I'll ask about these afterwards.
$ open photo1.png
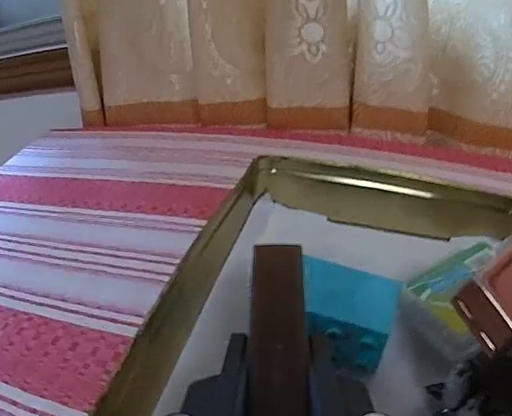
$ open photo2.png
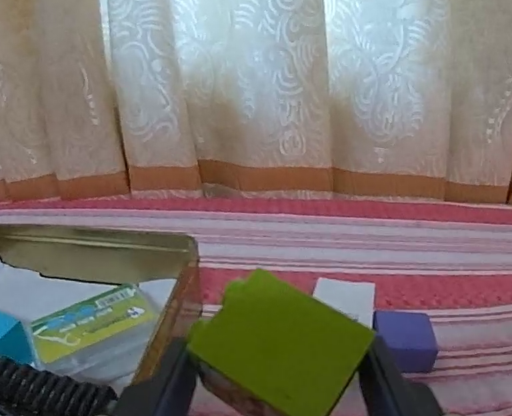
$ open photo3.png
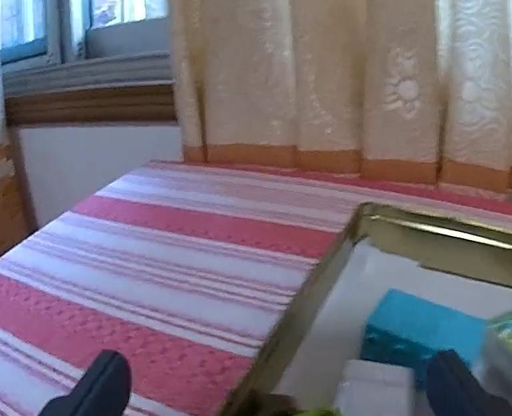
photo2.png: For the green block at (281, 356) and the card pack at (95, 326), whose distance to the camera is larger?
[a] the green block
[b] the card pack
b
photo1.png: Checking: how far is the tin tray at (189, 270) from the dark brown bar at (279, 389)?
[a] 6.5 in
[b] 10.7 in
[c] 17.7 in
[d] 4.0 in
d
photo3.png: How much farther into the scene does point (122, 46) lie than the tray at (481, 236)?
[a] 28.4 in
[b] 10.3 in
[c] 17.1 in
c
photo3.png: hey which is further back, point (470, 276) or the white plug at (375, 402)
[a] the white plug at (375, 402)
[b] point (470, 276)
b
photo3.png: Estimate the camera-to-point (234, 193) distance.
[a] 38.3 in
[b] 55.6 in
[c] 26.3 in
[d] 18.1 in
d
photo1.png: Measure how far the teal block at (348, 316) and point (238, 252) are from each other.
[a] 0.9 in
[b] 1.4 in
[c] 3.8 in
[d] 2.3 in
c
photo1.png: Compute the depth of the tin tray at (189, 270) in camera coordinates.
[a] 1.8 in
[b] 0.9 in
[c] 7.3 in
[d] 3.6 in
c
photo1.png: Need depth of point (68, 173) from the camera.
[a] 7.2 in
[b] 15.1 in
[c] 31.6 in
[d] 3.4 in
b
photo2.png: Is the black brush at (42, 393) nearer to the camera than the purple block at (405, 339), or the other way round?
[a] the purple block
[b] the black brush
b
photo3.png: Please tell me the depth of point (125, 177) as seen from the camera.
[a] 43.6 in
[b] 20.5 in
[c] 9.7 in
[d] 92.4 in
b
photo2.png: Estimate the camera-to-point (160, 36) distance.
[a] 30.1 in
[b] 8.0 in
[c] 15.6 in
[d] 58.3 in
c
